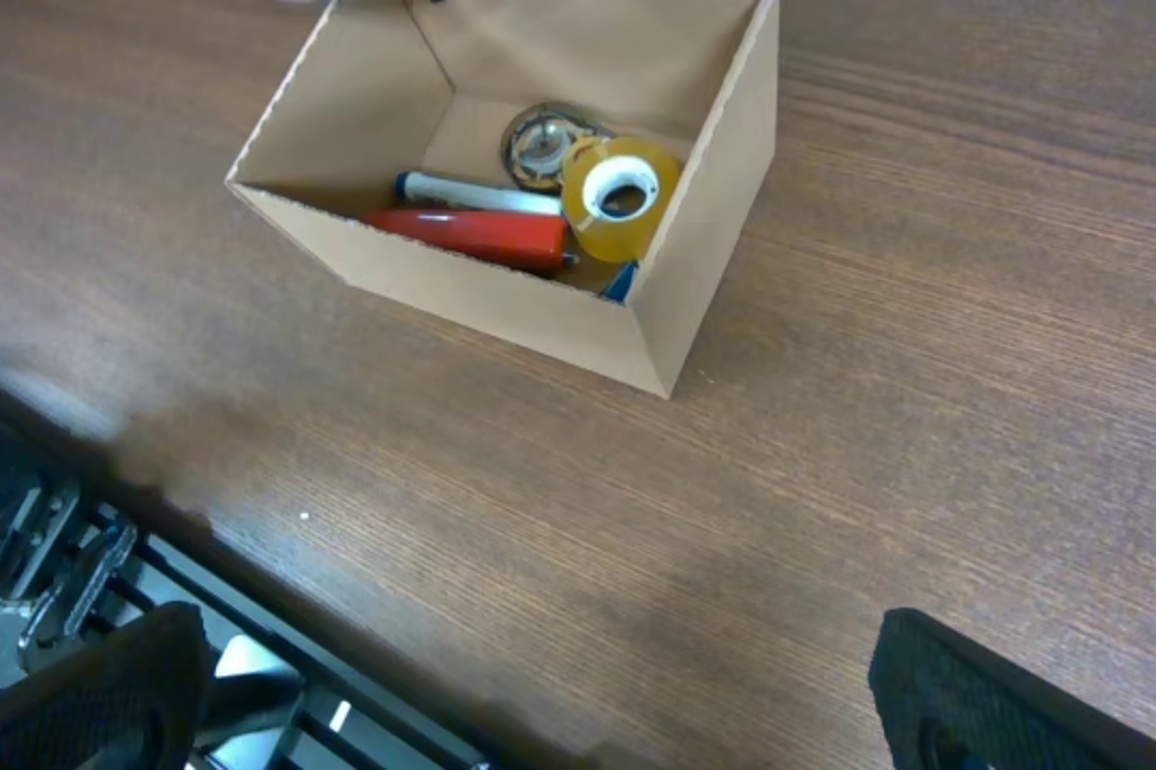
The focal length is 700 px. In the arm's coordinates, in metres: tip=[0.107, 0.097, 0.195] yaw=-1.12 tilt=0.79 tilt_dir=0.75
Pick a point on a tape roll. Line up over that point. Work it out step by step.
Tape roll: at (624, 167)
Where the gripper would land: (685, 621)
Error right in the image ≈ -0.015 m
Error up in the image ≈ 0.198 m
Image right, in the arm's axes = (cos(yaw), sin(yaw)) = (cos(-1.12), sin(-1.12)) = (0.436, -0.900)
Image up, in the arm's axes = (-sin(yaw), cos(yaw)) = (0.900, 0.436)
Move = error right × image right + error up × image up = -0.015 × (0.436, -0.900) + 0.198 × (0.900, 0.436) = (0.172, 0.100) m
New position = tip + move = (0.107, 0.097) + (0.172, 0.100) = (0.279, 0.197) m
Length of the move = √(0.172² + 0.100²) = 0.199 m
Lined up to begin with (within 0.02 m)? 0.199 ≥ 0.02, so no
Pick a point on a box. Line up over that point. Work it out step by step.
Box: at (414, 75)
Where the gripper would land: (685, 621)
Error right in the image ≈ -0.124 m
Error up in the image ≈ 0.271 m
Image right, in the arm's axes = (cos(yaw), sin(yaw)) = (cos(-1.12), sin(-1.12)) = (0.436, -0.900)
Image up, in the arm's axes = (-sin(yaw), cos(yaw)) = (0.900, 0.436)
Move = error right × image right + error up × image up = -0.124 × (0.436, -0.900) + 0.271 × (0.900, 0.436) = (0.190, 0.230) m
New position = tip + move = (0.107, 0.097) + (0.190, 0.230) = (0.297, 0.327) m
Length of the move = √(0.190² + 0.230²) = 0.298 m
Lined up to begin with (within 0.02 m)? 0.298 ≥ 0.02, so no
